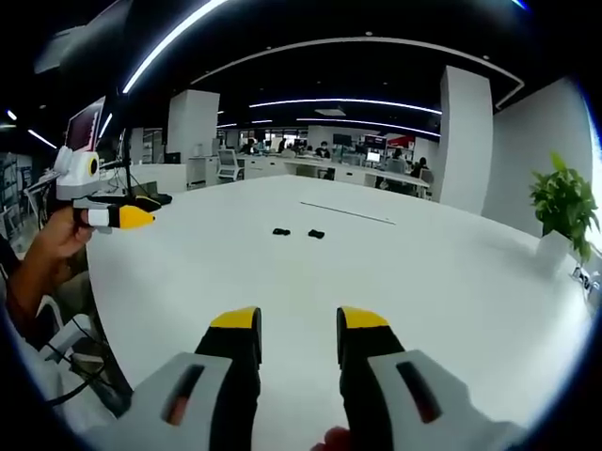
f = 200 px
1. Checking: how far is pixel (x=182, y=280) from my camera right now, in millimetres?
223 millimetres
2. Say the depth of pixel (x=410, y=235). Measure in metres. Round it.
0.43 metres
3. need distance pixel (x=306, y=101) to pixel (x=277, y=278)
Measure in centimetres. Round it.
561 centimetres
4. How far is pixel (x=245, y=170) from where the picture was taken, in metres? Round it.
3.20 metres
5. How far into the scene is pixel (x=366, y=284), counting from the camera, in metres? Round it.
0.25 metres
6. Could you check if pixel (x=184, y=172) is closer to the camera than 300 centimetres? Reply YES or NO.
YES
